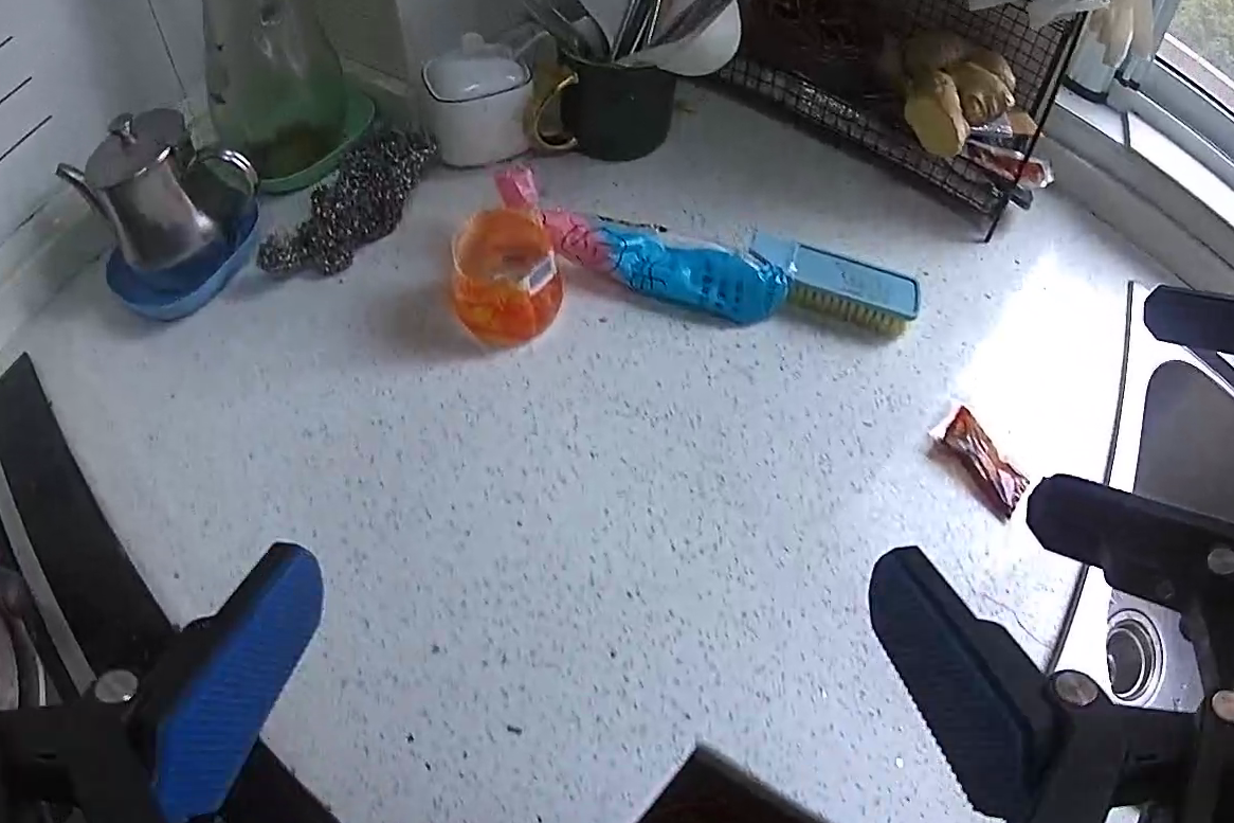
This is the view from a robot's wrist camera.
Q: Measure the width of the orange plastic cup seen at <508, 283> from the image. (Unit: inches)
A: approximately 2.3 inches
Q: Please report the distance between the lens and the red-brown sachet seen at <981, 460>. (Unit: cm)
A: approximately 32.0 centimeters
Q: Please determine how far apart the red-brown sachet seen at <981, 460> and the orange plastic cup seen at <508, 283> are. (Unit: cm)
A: approximately 28.4 centimeters
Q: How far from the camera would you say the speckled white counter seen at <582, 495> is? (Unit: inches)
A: approximately 12.7 inches
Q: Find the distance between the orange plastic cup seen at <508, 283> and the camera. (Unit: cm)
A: approximately 33.4 centimeters
